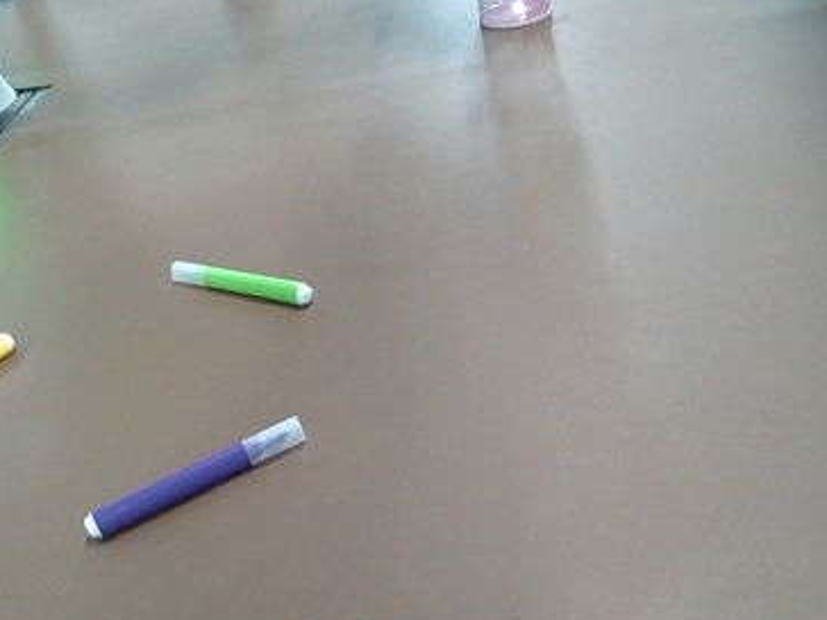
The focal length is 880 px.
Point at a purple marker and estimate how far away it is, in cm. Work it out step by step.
Pixel: (219, 466)
Edge pixels: (87, 531), (301, 428)
Size in pixels = sqrt((301 - 87)**2 + (531 - 428)**2) = 237 px
Physical size ~ 13.1 cm
Distance from the camera = focal length * physical size / size in pixels = 880 * 13.1 / 237 = 48.6 cm
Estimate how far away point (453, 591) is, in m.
0.41
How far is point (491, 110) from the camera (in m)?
0.80
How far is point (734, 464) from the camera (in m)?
0.44
